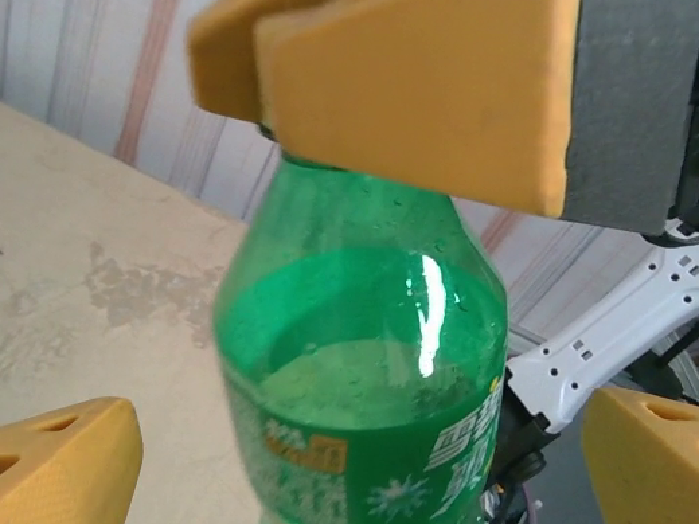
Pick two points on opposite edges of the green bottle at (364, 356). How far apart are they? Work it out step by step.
True size ≈ 5.4 cm
Edges: (219, 356), (503, 356)
Apparent size = 503 − 219 = 284 px
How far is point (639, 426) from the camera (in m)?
0.07
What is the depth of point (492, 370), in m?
0.10
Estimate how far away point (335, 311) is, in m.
0.09
